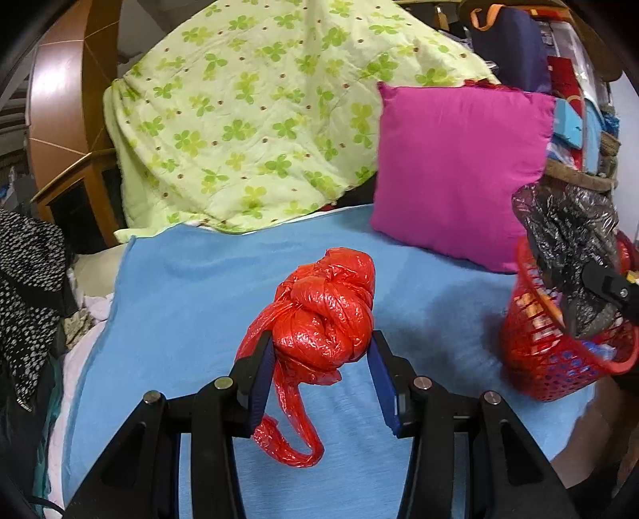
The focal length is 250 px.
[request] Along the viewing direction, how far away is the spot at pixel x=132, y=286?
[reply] Judging by eye, the spot at pixel x=132, y=286 is 49.0 cm from the camera.
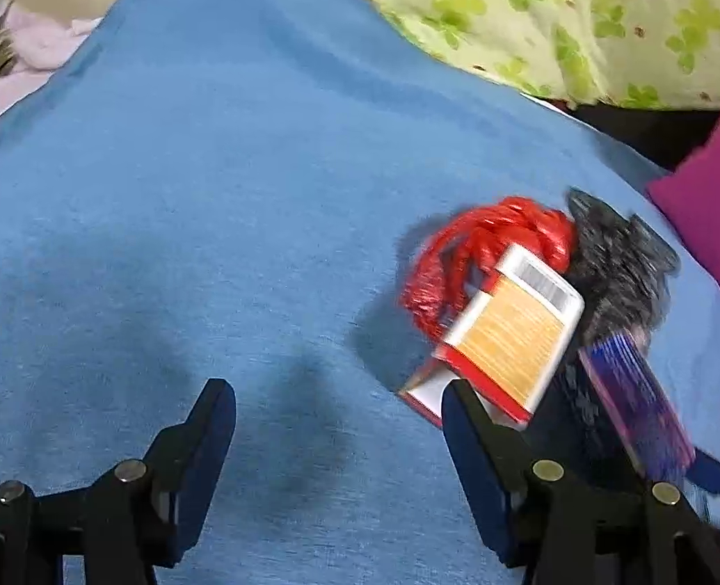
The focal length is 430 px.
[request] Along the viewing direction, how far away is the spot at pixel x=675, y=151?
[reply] Judging by eye, the spot at pixel x=675, y=151 is 63.6 cm from the camera.
